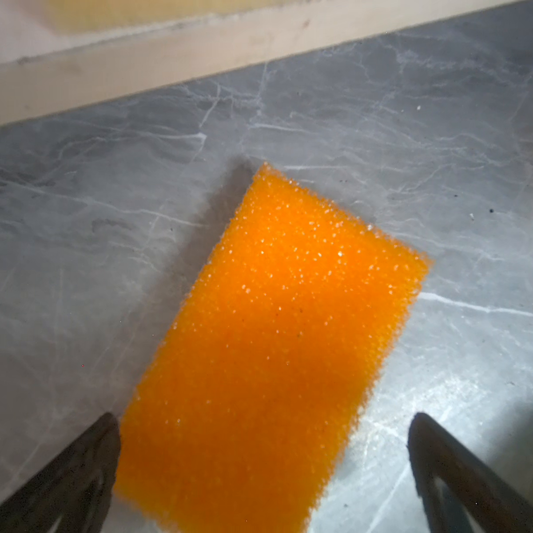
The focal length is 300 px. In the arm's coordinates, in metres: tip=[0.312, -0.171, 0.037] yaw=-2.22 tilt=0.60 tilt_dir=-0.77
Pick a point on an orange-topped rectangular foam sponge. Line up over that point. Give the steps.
Orange-topped rectangular foam sponge: at (251, 395)
Spot straight below the gripper: (262, 428)
Offset right in the picture ~ -0.004 m
Offset up in the picture ~ 0.010 m
Picture right, in the arm's axes = (cos(yaw), sin(yaw)) = (cos(-2.22), sin(-2.22)) = (-0.605, -0.797)
Picture up, in the arm's axes = (-sin(yaw), cos(yaw)) = (0.797, -0.605)
Move = offset right * picture right + offset up * picture up = -0.004 * (-0.605, -0.797) + 0.010 * (0.797, -0.605) = (0.010, -0.003) m
Goal = tip + move = (0.312, -0.171) + (0.010, -0.003) = (0.322, -0.174) m
Length of the move = sqrt(0.010**2 + (-0.003)**2) = 0.010 m
Lined up before moving (within 0.02 m)? 0.010 < 0.02, so yes
